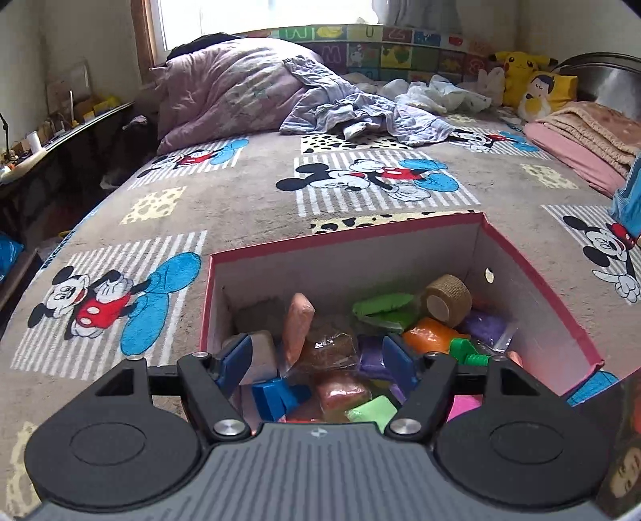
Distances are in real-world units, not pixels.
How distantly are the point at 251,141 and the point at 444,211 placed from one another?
0.644 m

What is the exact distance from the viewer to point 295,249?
0.884 ft

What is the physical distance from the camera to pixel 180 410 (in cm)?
24.2

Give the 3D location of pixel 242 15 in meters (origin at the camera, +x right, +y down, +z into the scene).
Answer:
(-0.384, -1.293, 1.100)

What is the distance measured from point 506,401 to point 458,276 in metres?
0.287

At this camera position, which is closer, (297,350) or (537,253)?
(297,350)

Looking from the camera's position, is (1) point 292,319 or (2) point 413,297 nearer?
(1) point 292,319

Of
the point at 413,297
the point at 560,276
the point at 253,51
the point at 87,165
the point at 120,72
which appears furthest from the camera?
the point at 87,165

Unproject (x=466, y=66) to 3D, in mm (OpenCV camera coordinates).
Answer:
(851, -1147, 1275)

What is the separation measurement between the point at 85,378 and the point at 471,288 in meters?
0.477

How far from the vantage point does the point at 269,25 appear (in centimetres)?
114.6

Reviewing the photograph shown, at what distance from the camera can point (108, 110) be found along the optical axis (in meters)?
1.175

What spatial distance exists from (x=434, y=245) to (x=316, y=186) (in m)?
0.343

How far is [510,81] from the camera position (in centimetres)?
114.1

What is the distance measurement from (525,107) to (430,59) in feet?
1.882

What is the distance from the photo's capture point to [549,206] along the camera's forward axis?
19.24 inches

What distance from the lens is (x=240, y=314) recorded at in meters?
0.297

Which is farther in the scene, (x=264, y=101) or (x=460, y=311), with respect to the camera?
(x=264, y=101)

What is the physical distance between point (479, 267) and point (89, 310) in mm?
532

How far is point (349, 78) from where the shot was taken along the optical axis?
127.9 cm

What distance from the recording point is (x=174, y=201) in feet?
1.948

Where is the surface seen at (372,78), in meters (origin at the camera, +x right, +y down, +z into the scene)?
(0.294, -1.009, 1.356)

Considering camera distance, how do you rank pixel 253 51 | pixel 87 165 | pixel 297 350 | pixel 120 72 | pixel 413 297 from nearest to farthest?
1. pixel 297 350
2. pixel 413 297
3. pixel 253 51
4. pixel 120 72
5. pixel 87 165
